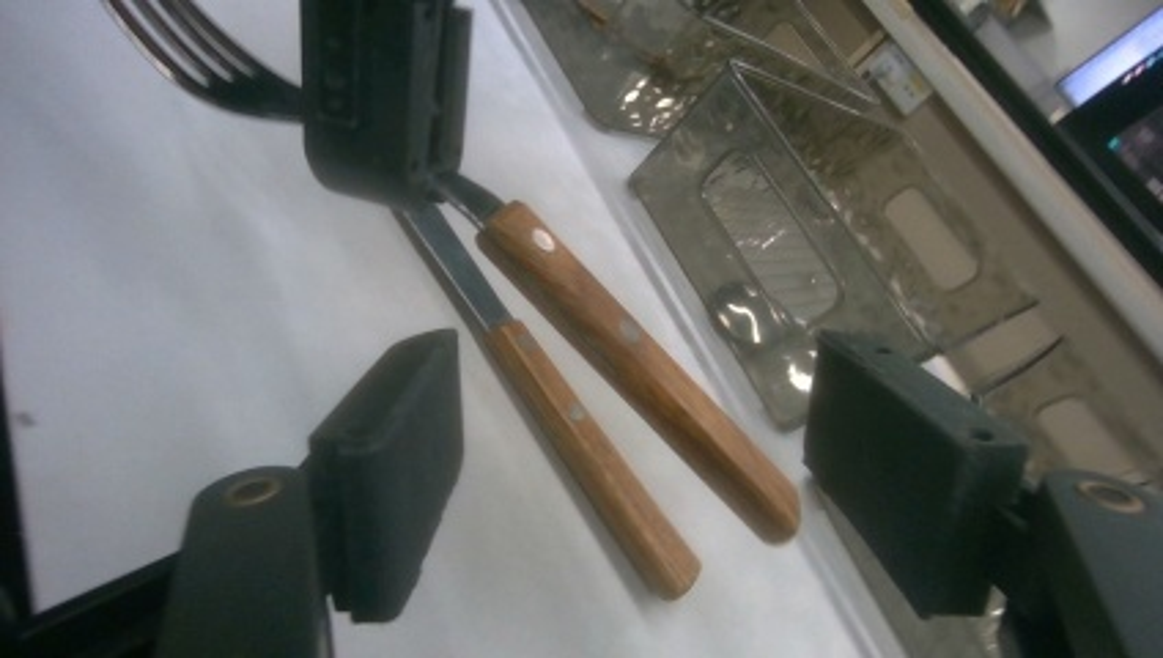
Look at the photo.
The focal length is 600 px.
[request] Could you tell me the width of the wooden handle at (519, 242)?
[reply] Around 14 mm
